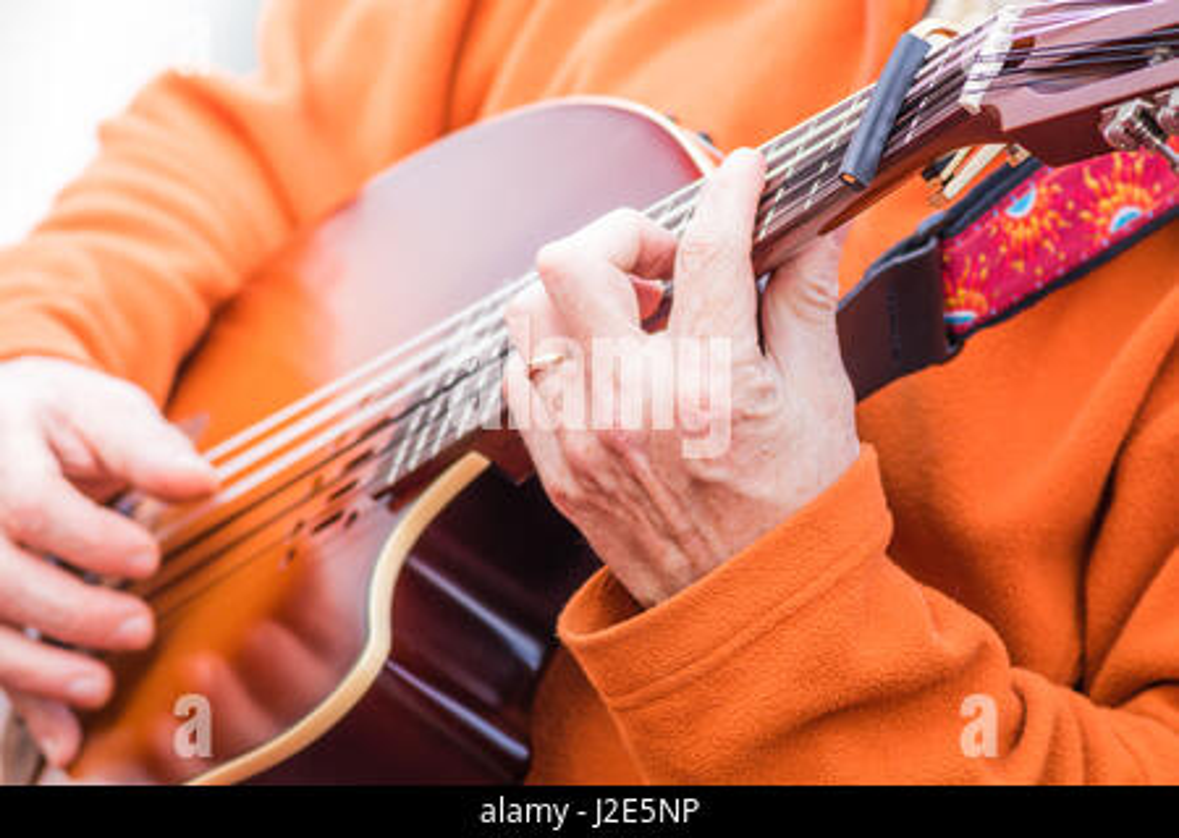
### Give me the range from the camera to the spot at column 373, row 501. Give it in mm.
596

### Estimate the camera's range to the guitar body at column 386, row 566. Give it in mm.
583

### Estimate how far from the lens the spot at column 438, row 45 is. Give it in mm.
778

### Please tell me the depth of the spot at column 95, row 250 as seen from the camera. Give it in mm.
757

